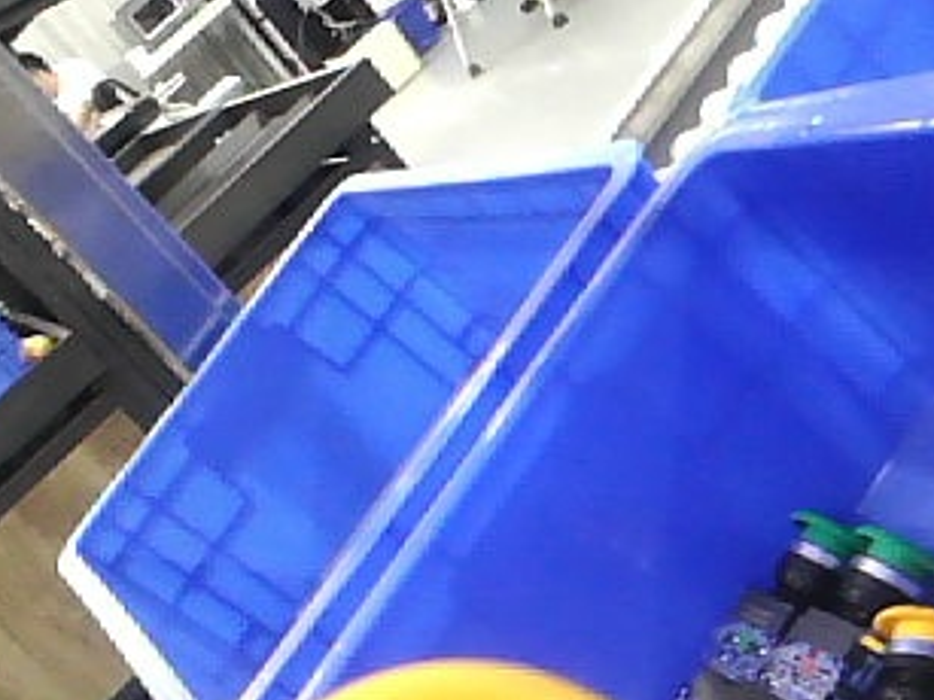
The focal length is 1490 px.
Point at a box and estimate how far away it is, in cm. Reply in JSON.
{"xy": [287, 473], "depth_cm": 99.1}
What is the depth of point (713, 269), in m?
0.608
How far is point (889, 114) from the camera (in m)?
0.507
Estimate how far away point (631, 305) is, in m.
0.595
